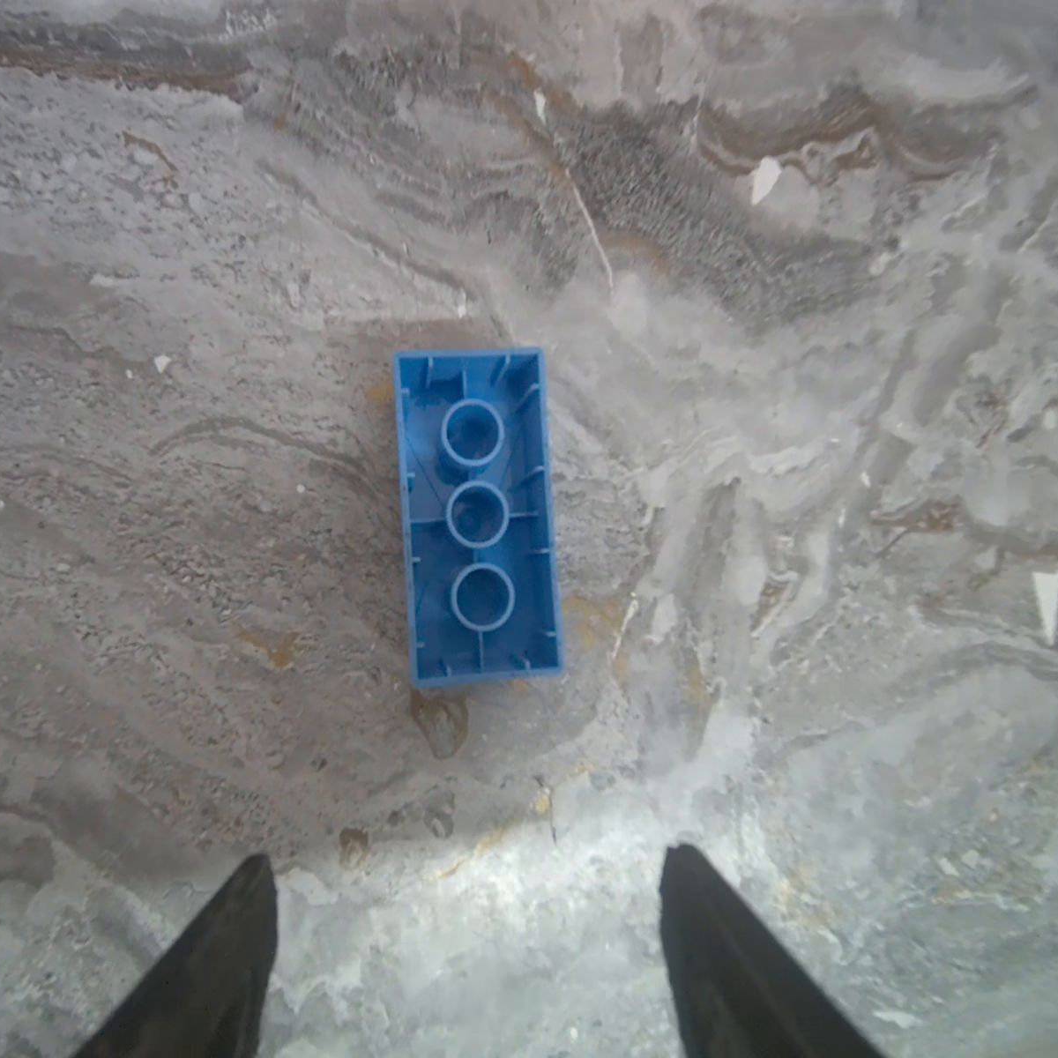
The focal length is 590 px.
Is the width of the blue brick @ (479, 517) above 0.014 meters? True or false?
True.
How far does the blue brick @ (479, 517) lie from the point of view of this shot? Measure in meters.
0.13 meters.
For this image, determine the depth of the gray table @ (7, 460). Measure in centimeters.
13 centimeters.
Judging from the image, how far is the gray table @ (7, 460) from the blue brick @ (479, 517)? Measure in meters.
0.11 meters.
